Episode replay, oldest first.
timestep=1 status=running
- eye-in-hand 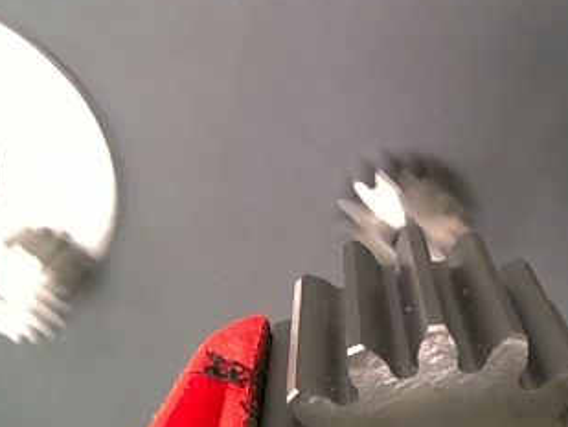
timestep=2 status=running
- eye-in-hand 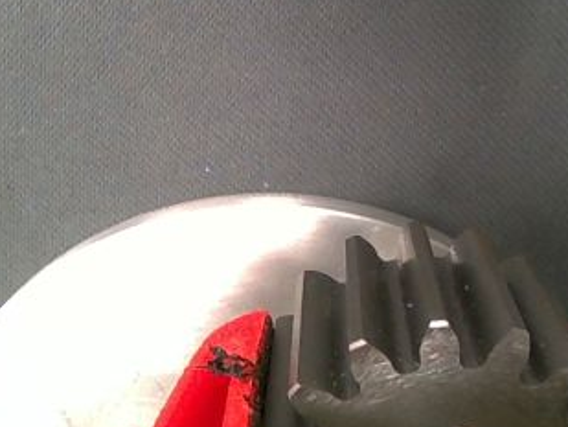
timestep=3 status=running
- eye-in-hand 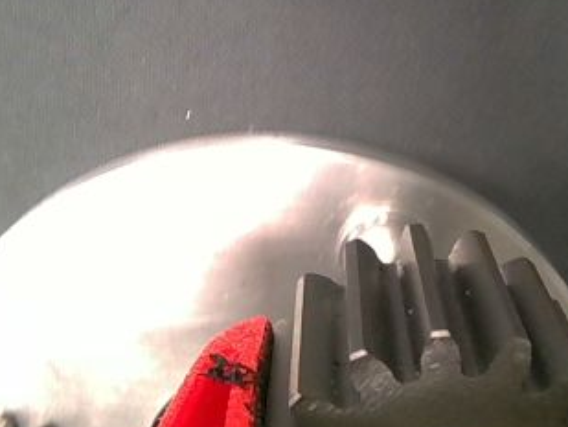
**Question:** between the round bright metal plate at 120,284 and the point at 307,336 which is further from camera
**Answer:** round bright metal plate at 120,284

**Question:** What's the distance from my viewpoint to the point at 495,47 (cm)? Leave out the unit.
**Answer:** 12.0

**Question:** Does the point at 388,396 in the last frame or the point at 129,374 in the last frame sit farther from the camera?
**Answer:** point at 129,374 in the last frame

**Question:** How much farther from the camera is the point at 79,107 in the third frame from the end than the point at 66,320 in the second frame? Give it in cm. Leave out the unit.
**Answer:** 15.4

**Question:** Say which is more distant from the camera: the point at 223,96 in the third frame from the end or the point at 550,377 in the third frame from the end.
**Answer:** point at 223,96 in the third frame from the end

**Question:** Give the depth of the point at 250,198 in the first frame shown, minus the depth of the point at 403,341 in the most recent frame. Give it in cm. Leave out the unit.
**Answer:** 22.3

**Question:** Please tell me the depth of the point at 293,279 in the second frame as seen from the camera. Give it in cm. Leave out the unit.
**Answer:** 13.8

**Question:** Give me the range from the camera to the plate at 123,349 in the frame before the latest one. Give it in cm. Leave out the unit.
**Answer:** 14.4

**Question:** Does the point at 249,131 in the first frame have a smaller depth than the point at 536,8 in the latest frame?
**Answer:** no

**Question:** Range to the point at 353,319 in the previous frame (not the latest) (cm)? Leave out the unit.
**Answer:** 8.0

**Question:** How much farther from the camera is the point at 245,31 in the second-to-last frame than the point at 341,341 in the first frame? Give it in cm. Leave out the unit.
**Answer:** 4.2

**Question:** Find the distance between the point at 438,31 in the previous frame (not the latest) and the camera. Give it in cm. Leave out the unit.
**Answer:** 12.6

